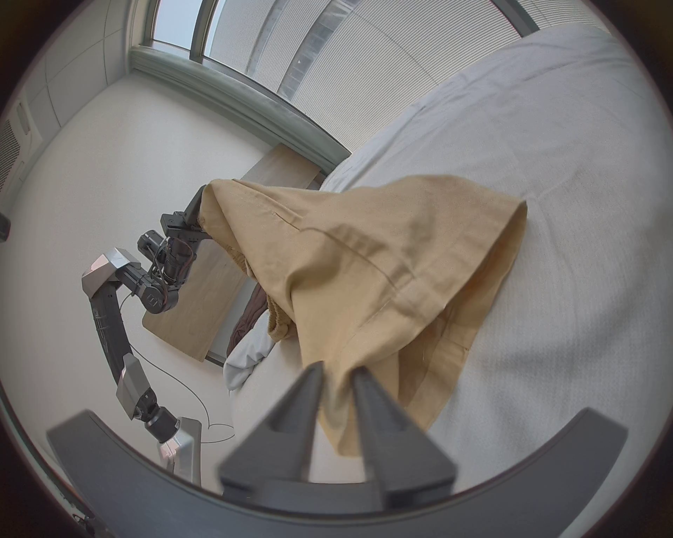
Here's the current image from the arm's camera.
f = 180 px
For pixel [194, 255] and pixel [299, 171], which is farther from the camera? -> pixel [299, 171]
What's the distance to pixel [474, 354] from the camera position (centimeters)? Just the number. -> 9.1
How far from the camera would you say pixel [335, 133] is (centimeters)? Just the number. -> 116.9
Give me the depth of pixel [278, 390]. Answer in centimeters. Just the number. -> 25.7
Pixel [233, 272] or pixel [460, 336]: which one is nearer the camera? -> pixel [460, 336]
